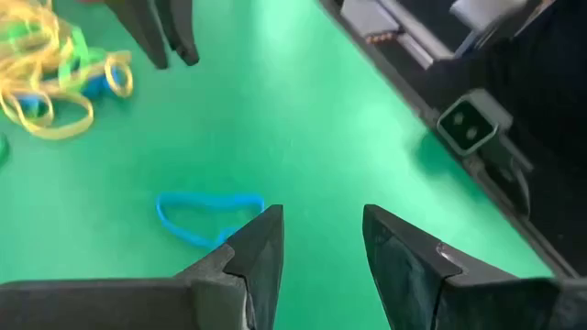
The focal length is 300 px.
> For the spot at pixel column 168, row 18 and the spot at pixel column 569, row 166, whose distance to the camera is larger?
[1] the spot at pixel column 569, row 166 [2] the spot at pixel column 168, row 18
1
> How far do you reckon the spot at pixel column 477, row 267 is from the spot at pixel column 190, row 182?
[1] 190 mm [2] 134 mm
1
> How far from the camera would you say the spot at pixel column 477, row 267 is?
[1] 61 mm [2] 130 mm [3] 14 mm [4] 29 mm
1
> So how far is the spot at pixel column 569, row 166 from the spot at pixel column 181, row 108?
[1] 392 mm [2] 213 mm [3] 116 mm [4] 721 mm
4
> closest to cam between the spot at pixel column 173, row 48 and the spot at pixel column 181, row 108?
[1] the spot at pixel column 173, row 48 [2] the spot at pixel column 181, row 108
1
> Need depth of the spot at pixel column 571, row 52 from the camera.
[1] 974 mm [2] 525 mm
2
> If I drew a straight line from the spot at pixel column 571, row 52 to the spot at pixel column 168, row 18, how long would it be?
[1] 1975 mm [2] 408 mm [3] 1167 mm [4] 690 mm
4
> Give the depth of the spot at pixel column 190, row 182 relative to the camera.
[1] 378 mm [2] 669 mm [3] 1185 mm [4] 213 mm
4
